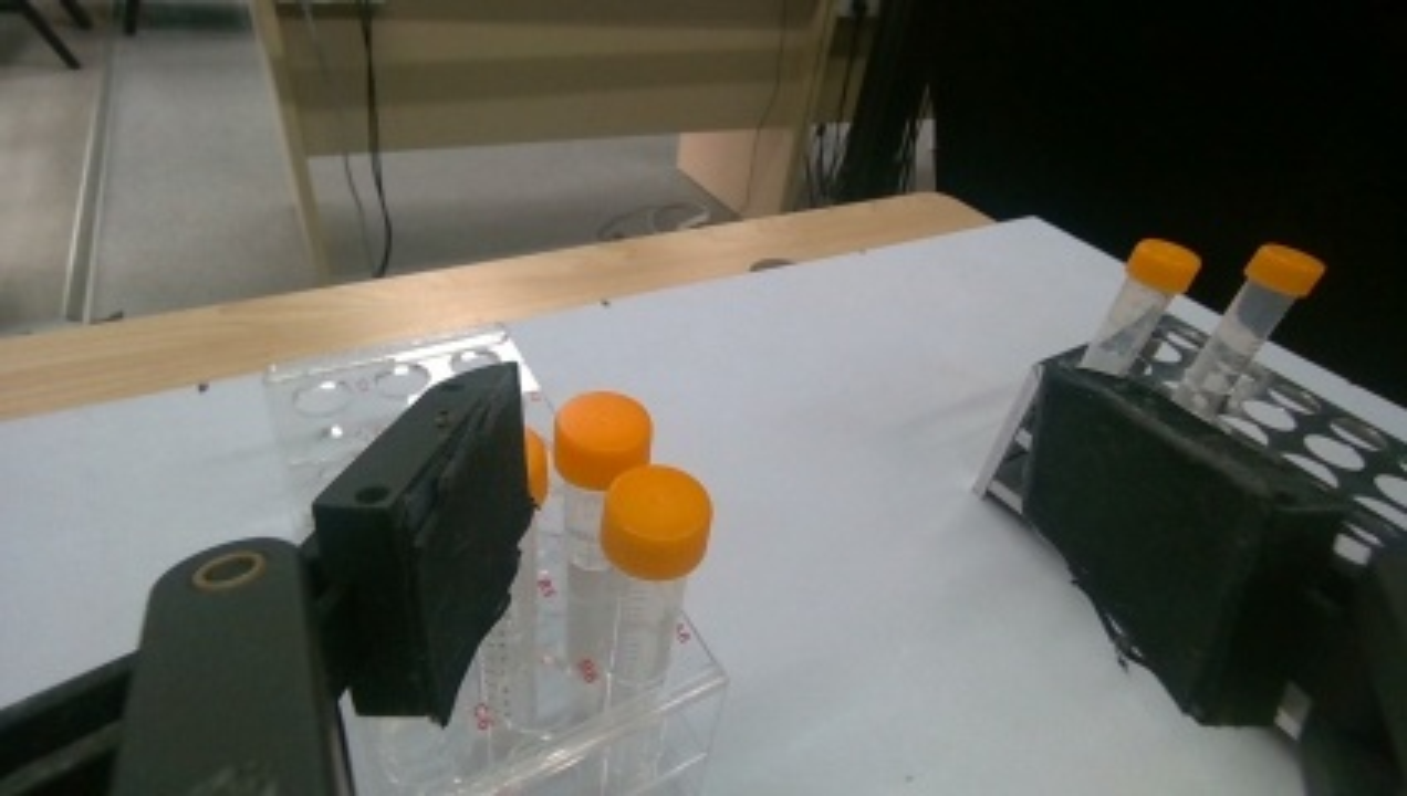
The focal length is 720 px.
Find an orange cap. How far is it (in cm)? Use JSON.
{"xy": [658, 519], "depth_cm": 13.4}
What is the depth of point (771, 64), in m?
1.67
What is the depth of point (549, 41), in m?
1.43
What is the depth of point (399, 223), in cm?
187.1
